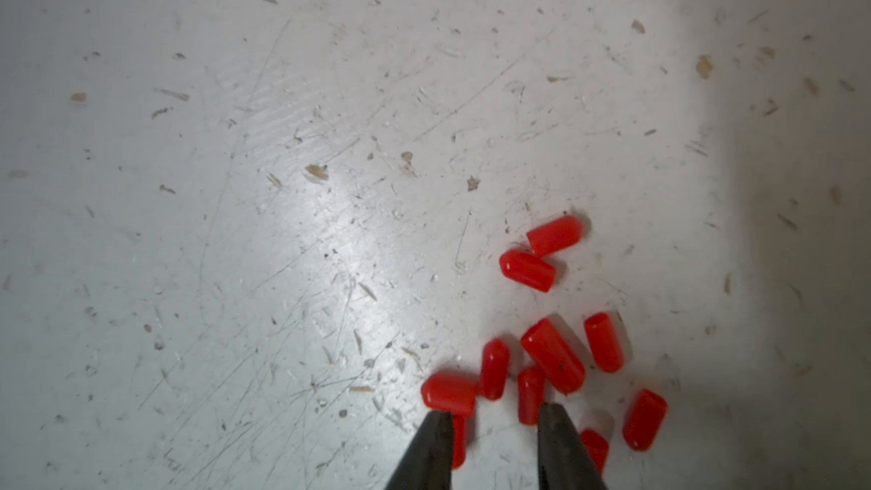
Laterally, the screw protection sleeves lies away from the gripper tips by 2.2 centimetres to the right.
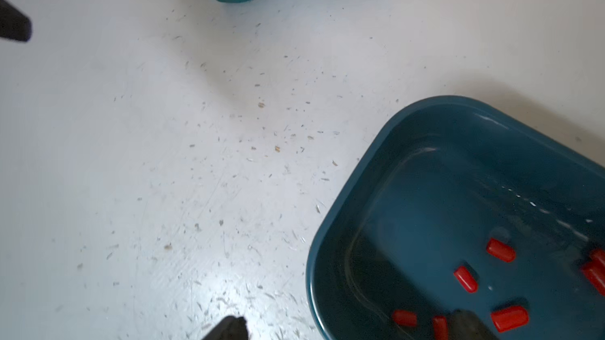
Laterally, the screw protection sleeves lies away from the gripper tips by 7.4 centimetres to the right.
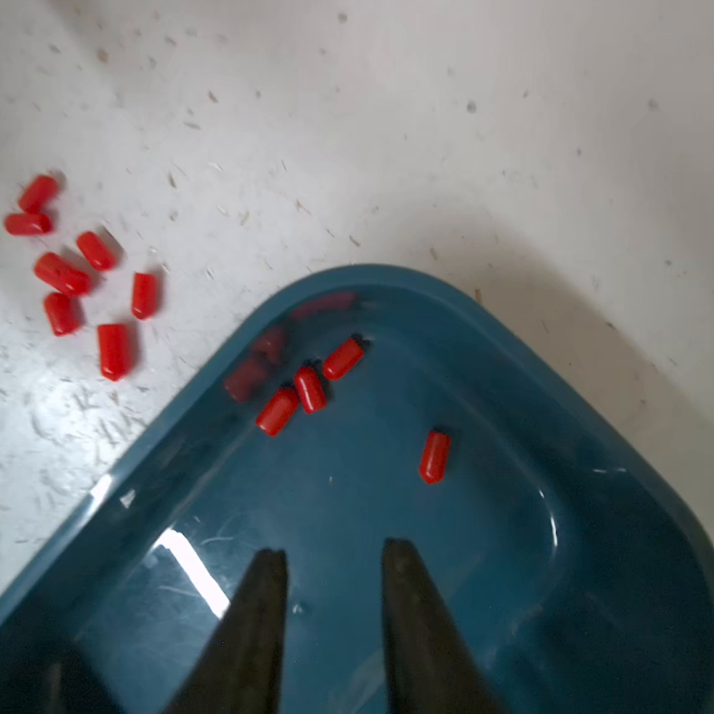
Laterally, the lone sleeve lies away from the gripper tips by 4.6 centimetres to the right.
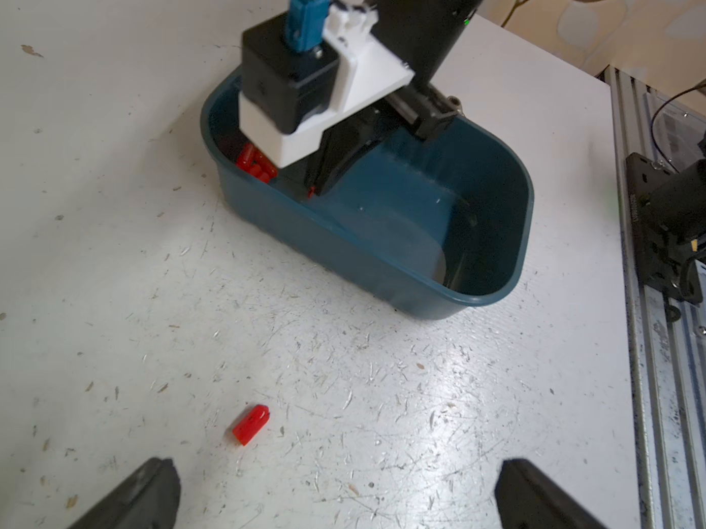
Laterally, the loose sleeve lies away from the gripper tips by 5.4 centimetres to the left.
